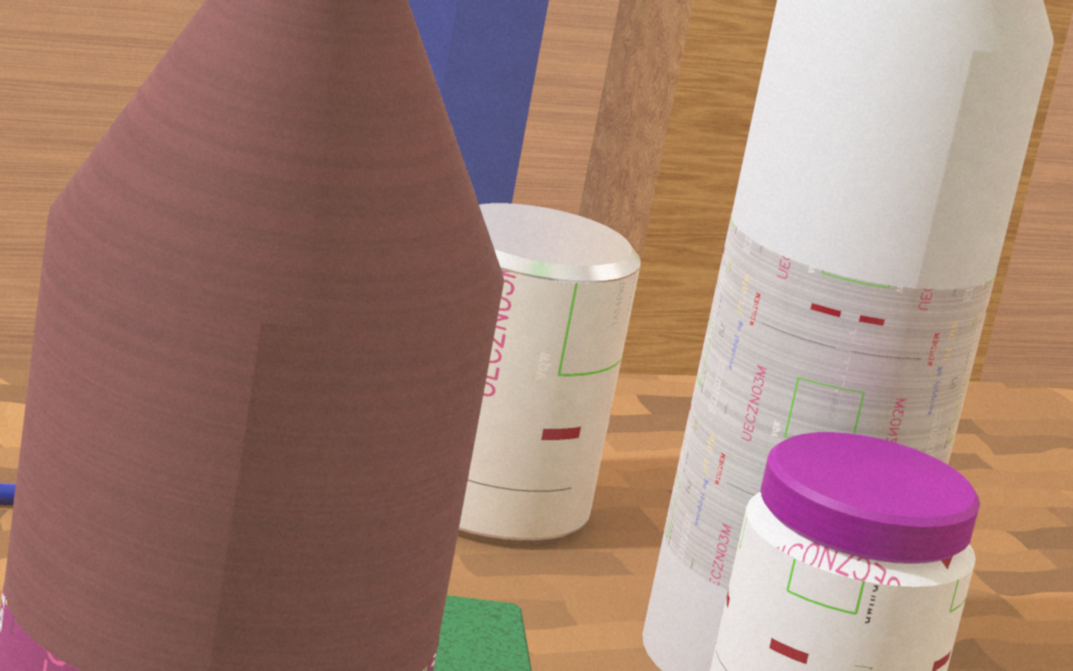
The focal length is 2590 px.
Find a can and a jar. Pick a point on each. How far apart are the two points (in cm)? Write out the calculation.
Can: at (548, 374), depth ≈ 92.5 cm
Jar: at (849, 560), depth ≈ 75.6 cm
Difference across the image ≈ 10.1 cm
Depth difference = 92.5 - 75.6 = 16.9 cm
Distance = sqrt(difference across the image^2 + depth difference^2) = sqrt(10.1^2 + 16.9^2) = 19.7 cm
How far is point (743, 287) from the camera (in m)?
0.83
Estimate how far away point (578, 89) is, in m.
4.14
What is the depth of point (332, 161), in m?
0.46
